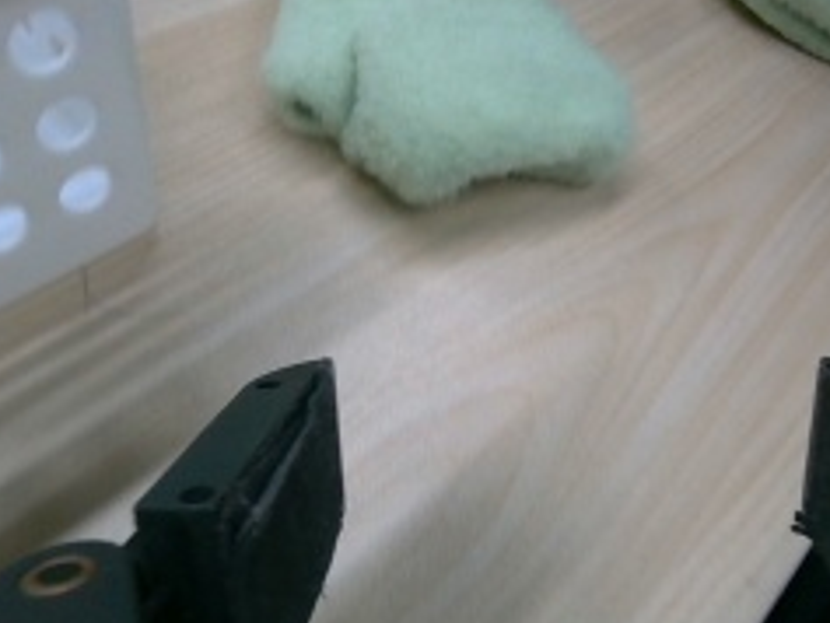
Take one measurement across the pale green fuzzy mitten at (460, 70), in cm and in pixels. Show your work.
Real size ≈ 8.1 cm
Edges: (264, 70), (611, 70)
Size in pixels = 611 − 264 = 347 px
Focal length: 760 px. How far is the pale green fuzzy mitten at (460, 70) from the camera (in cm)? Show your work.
Depth = focal length × real size ÷ size in pixels = 760 × 8.1 ÷ 347 = 17.7 cm
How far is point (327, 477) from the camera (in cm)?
9.3
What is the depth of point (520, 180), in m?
0.188
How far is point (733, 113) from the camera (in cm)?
22.4
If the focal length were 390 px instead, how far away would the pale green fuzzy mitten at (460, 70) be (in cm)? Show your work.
Depth = focal length × real size ÷ size in pixels = 390 × 8.1 ÷ 347 = 9.1 cm
